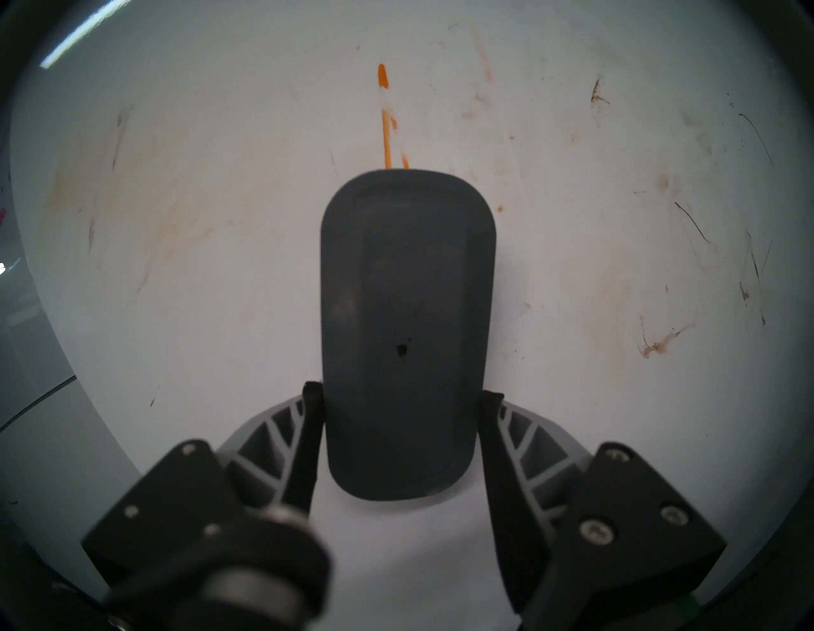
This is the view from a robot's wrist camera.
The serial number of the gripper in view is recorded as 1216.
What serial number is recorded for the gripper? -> 1216
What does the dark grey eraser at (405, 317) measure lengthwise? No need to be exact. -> 120 mm
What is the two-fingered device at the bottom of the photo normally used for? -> It is normally used for grasping and holding objects.
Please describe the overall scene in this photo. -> A gripper with two black-and-grey fingers holds a dark grey, rounded rectangular object. Behind it is a whitish surface marked with orange streaks, brownish smudges and thin dark strands. The edges of the view are darkened.
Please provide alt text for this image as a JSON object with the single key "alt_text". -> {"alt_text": "A gripper holding a dark grey rounded object above a stained white surface"}
